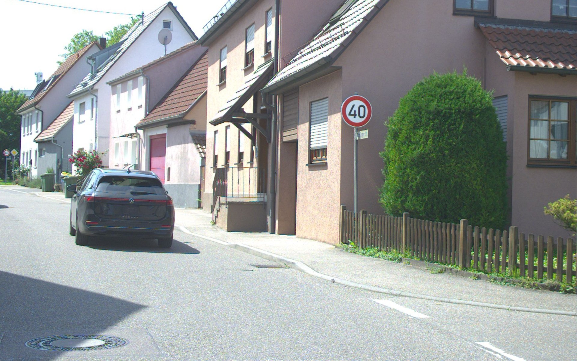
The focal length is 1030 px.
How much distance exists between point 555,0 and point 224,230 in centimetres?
978

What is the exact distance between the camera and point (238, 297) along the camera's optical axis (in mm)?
12511

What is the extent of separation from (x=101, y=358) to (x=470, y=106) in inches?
423

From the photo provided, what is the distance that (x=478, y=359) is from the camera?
351 inches

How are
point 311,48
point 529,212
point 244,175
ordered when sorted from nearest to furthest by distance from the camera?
point 529,212 < point 311,48 < point 244,175

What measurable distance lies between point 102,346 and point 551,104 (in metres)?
12.9

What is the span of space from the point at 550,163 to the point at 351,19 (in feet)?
18.7

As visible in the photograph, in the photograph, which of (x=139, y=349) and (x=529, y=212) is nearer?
(x=139, y=349)

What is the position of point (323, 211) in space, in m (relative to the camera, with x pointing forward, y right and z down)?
(21.28, 0.75, 0.70)

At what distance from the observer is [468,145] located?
56.8ft

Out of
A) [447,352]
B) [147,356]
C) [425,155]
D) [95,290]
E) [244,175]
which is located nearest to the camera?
[147,356]

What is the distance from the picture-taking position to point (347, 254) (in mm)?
18528

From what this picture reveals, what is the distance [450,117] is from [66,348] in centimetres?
1026

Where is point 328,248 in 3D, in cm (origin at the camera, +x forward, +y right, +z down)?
(1944, 80, 135)

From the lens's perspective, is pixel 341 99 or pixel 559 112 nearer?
pixel 341 99

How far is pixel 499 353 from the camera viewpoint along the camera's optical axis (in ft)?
30.4

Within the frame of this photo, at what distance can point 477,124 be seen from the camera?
691 inches

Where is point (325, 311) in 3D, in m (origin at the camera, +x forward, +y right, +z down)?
(11.62, 0.43, 1.50)

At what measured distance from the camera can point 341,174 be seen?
20.0 metres

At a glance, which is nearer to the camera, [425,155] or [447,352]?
[447,352]

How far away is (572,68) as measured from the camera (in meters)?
18.9

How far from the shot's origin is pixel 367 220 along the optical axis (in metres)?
18.6

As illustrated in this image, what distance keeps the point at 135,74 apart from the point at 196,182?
10.7 metres
